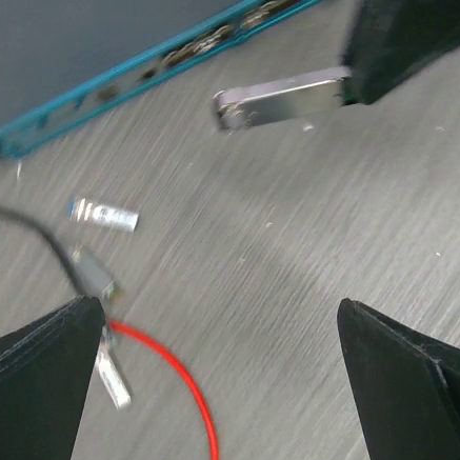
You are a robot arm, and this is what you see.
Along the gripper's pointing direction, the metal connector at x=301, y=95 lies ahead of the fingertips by 6.1 centimeters.
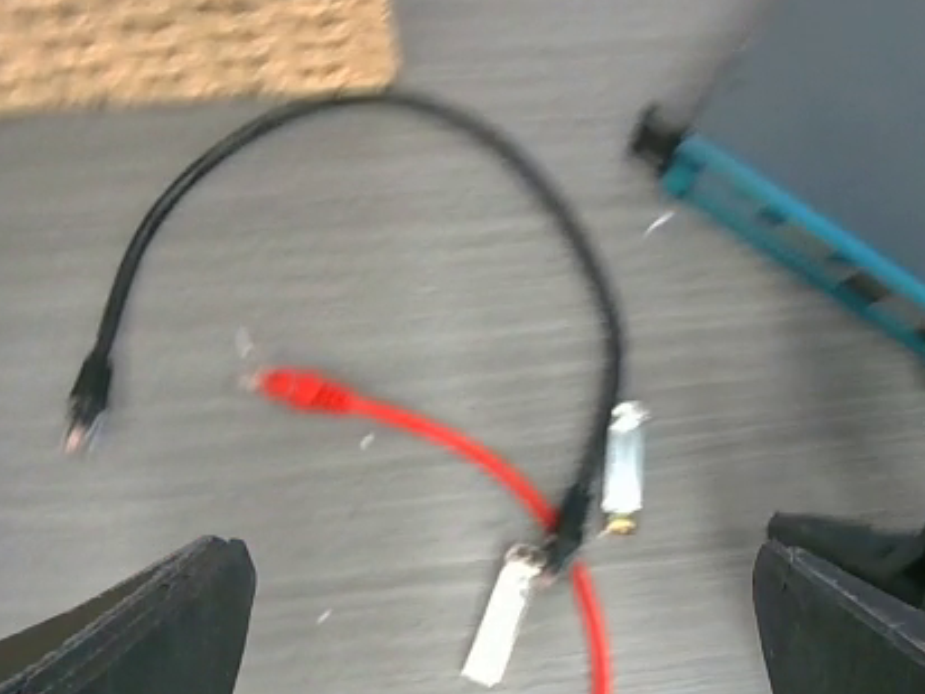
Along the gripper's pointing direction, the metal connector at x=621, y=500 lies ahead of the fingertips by 13.2 centimeters.
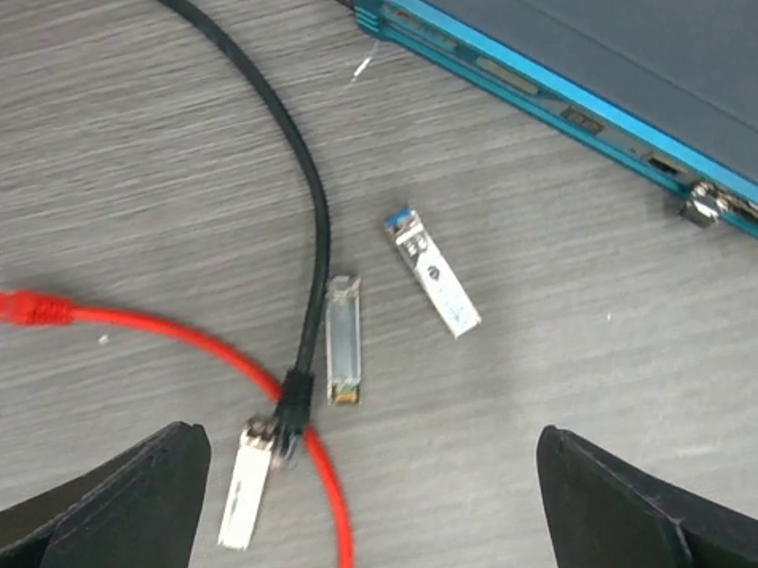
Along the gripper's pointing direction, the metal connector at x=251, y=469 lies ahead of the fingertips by 5.4 centimeters.
